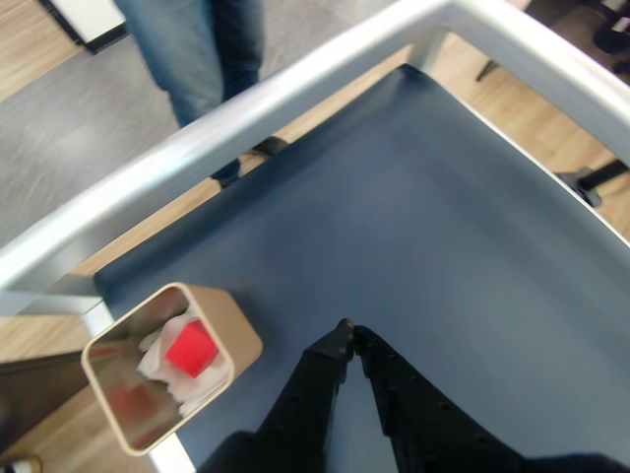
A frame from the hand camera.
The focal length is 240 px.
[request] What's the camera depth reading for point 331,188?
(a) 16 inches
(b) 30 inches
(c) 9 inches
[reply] c
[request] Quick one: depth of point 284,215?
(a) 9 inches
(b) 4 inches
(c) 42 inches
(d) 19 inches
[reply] a
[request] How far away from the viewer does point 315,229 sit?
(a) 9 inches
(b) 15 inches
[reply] a
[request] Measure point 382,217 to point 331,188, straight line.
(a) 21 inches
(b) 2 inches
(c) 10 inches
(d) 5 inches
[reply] b
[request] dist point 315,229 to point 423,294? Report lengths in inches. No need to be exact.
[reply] 4 inches.
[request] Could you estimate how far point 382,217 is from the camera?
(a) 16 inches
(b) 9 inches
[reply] b
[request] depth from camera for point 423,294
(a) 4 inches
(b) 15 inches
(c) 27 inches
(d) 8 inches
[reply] d
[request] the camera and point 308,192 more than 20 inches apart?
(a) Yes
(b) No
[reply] b
